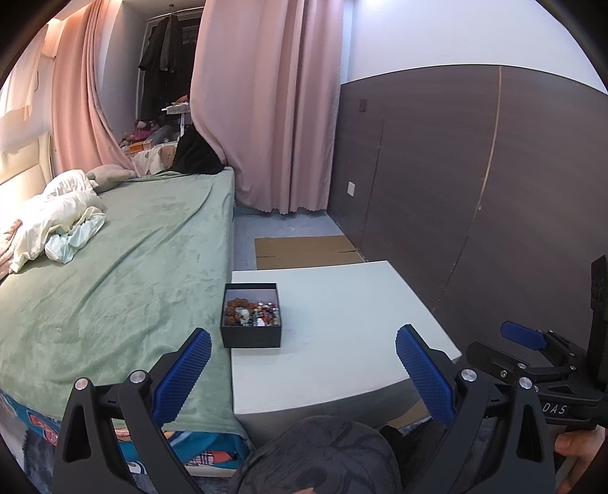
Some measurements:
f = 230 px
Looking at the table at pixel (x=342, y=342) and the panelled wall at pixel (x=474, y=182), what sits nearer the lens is the table.
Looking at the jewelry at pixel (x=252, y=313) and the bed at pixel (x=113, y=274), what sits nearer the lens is the jewelry.
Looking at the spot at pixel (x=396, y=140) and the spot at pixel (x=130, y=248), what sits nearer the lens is the spot at pixel (x=130, y=248).
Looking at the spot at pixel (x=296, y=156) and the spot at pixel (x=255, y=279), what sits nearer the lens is the spot at pixel (x=255, y=279).
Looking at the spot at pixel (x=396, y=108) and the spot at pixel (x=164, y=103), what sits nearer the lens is the spot at pixel (x=396, y=108).
